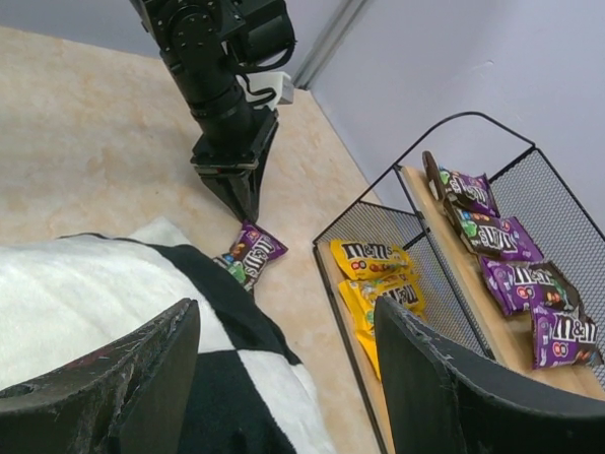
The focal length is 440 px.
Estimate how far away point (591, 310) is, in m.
0.446
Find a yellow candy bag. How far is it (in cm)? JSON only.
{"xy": [368, 261], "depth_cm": 57.1}
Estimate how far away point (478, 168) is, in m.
0.657
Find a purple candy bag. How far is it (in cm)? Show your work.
Pixel: (565, 332)
Edge pixels: (565, 312), (567, 363)
Span in the image = √((567 − 565)² + (363 − 312)²) = 51 px
Actual span ≈ 4.6 cm
Depth = focal length × actual span ÷ span in the image = 440 × 4.6 ÷ 51 = 39.7 cm
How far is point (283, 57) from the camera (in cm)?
44.0
